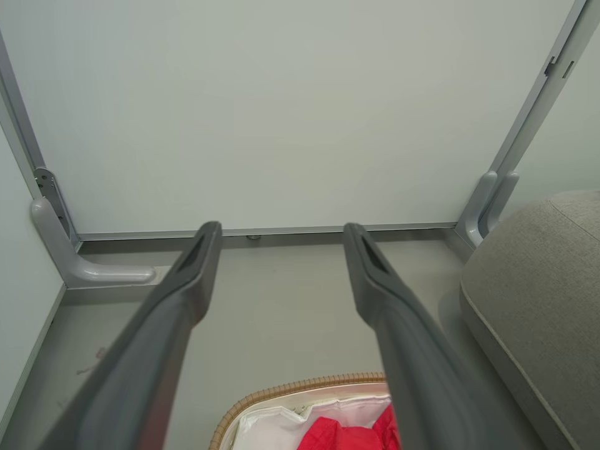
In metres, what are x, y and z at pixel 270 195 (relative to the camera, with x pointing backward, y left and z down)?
(-0.658, 0.063, -0.064)

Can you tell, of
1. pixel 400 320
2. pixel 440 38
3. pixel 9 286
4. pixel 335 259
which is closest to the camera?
pixel 400 320

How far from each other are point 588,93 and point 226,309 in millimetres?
925

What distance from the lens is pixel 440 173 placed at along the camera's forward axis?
2.404ft

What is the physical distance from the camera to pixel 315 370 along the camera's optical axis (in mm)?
553

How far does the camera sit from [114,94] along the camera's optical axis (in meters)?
0.456

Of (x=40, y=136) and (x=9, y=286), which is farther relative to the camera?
(x=40, y=136)

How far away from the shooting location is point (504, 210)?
862mm

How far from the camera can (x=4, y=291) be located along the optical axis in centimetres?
35.2

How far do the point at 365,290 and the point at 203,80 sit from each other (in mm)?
503

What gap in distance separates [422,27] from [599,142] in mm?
630

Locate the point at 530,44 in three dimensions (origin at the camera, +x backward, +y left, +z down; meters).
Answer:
(-0.584, -0.445, -0.348)

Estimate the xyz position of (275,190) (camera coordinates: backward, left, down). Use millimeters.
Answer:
(-652, 51, -76)

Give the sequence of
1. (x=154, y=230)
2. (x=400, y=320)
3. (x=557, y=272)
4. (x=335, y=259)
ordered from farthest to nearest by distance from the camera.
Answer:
(x=335, y=259), (x=154, y=230), (x=557, y=272), (x=400, y=320)

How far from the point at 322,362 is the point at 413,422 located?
551 mm

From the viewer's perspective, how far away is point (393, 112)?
603 mm

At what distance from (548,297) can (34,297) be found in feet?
2.459

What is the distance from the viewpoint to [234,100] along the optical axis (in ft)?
1.679

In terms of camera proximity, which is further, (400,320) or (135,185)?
(135,185)

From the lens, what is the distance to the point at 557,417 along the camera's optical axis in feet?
1.419

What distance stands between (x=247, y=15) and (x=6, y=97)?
15.28 inches

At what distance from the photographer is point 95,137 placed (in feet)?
1.605
